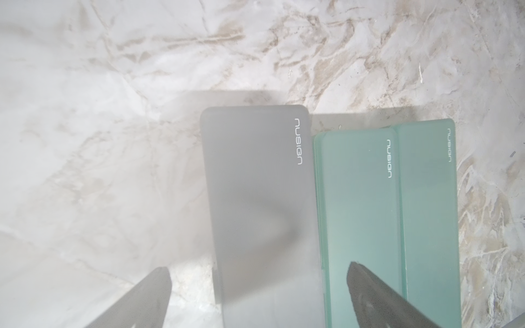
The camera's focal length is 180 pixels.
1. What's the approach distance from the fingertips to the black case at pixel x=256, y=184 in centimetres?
2.9
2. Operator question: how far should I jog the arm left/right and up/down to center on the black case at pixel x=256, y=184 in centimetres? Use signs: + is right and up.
(-0.2, +3.3)
